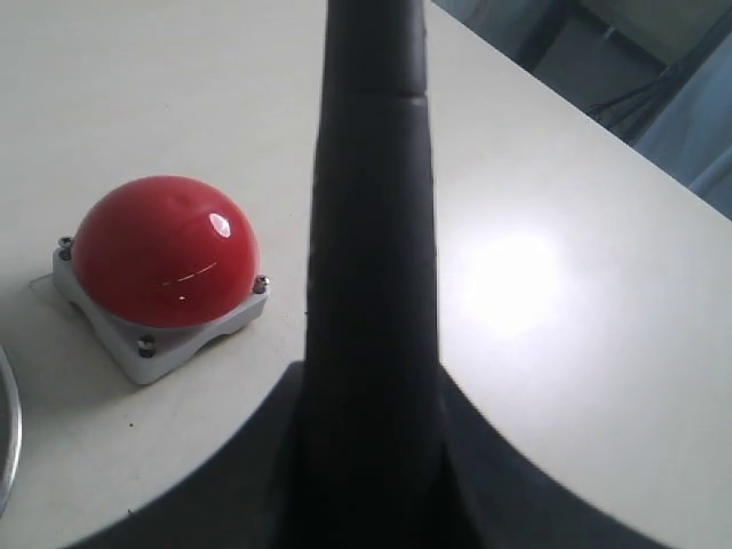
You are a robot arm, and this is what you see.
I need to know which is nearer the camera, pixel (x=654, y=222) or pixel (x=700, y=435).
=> Pixel (x=700, y=435)
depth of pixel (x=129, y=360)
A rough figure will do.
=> About 28 cm
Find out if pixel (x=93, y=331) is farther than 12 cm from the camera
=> Yes
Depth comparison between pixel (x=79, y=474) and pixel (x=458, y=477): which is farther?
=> Pixel (x=79, y=474)
